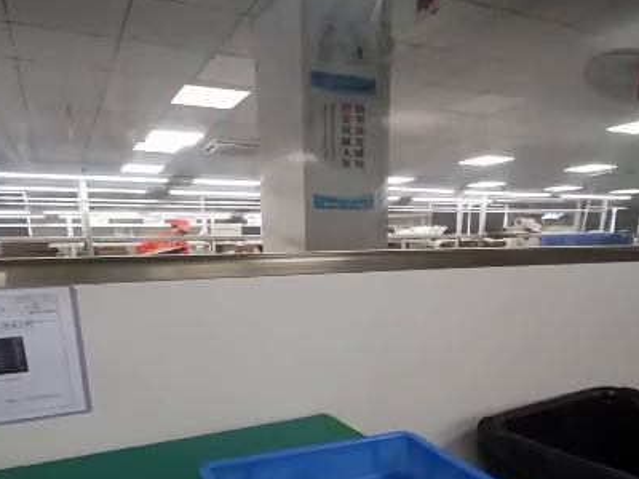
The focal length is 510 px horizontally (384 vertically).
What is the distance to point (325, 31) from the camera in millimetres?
2684

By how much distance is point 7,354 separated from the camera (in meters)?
0.562

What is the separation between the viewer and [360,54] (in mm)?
2878

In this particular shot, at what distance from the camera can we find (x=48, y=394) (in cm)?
57.4

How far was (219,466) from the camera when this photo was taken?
0.459 metres

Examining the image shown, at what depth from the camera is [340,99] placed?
2.933 meters

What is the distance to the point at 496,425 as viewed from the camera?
33.23 inches
